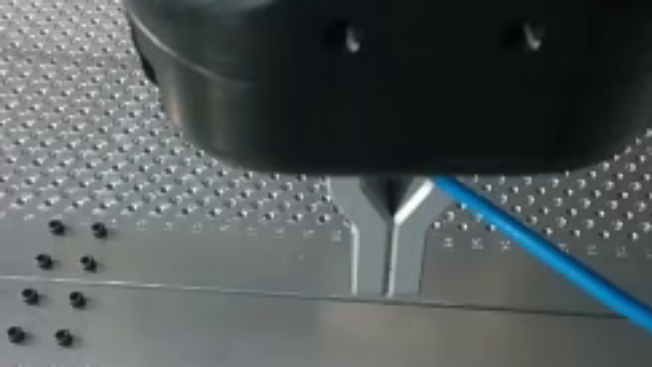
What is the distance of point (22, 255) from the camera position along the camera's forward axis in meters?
0.558

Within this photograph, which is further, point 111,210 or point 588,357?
point 111,210

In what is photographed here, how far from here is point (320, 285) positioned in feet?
1.791

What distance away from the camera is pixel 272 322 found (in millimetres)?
523

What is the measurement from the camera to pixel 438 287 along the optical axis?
54.6cm

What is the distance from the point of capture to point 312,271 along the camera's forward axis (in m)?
0.553

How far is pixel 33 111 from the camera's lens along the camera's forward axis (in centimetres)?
66.1

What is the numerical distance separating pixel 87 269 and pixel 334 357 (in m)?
0.180

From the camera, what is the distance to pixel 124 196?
1.966ft

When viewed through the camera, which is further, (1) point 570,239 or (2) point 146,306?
(1) point 570,239

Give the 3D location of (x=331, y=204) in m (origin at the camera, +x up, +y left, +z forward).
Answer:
(-0.016, -0.004, 0.597)

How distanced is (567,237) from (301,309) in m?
0.199

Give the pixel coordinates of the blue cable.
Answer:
[634,317]

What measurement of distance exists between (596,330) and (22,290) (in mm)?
376

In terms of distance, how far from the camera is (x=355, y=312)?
0.531 meters

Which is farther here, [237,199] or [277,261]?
[237,199]

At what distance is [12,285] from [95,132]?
0.502 ft

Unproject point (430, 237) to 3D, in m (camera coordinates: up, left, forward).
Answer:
(-0.038, -0.075, 0.579)
